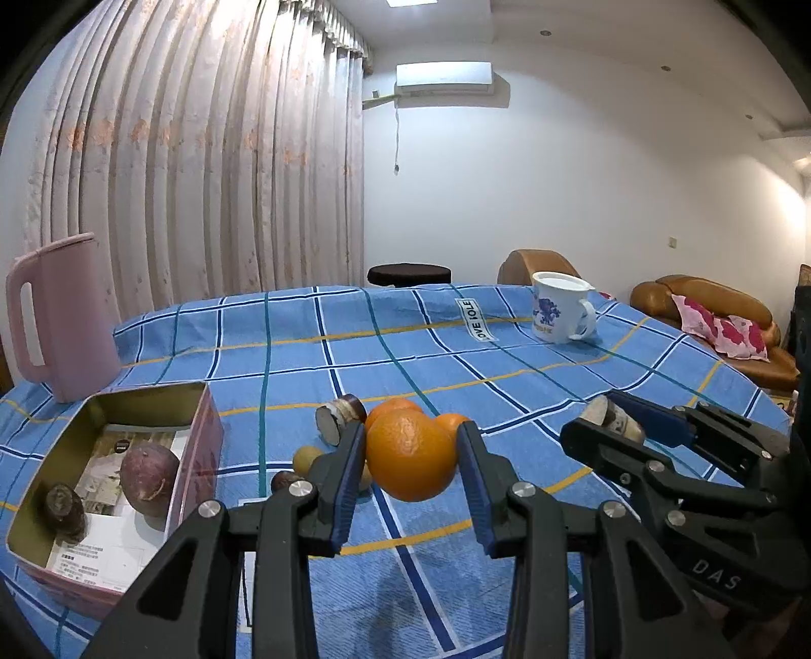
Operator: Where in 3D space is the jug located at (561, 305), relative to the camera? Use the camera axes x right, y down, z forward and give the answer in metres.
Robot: (0.229, -0.066, 0.422)
